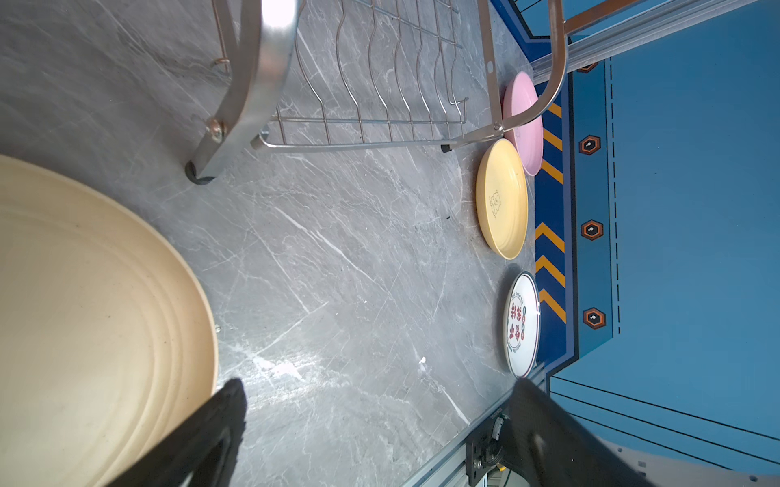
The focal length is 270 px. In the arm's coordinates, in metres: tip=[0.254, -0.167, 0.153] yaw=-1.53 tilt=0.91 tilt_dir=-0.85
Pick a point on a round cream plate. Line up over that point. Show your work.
Round cream plate: at (109, 339)
Spot straight below the gripper: (234, 325)
Error right in the picture ≈ -0.064 m
Error up in the picture ≈ 0.004 m
Picture right, in the arm's axes = (cos(yaw), sin(yaw)) = (cos(-1.53), sin(-1.53)) = (0.041, -0.999)
Picture up, in the arm's axes = (-sin(yaw), cos(yaw)) = (0.999, 0.041)
Move = error right · picture right + error up · picture up = -0.064 · (0.041, -0.999) + 0.004 · (0.999, 0.041) = (0.001, 0.064) m
Target = tip + move = (0.254, -0.167) + (0.001, 0.064) = (0.255, -0.103) m
Distance to move = √(0.001² + 0.064²) = 0.064 m
Lined up before the move (within 0.02 m)? 0.064 ≥ 0.02, so no
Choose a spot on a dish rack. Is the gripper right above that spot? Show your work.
Dish rack: at (367, 93)
Spot straight below the gripper: (234, 325)
Error right in the picture ≈ 0.121 m
Error up in the picture ≈ 0.204 m
Picture right, in the arm's axes = (cos(yaw), sin(yaw)) = (cos(-1.53), sin(-1.53)) = (0.041, -0.999)
Picture up, in the arm's axes = (-sin(yaw), cos(yaw)) = (0.999, 0.041)
Move = error right · picture right + error up · picture up = 0.121 · (0.041, -0.999) + 0.204 · (0.999, 0.041) = (0.209, -0.113) m
Target = tip + move = (0.254, -0.167) + (0.209, -0.113) = (0.463, -0.280) m
Distance to move = √(0.209² + (-0.113)²) = 0.238 m
Lined up (within 0.02 m)? 0.238 ≥ 0.02, so no
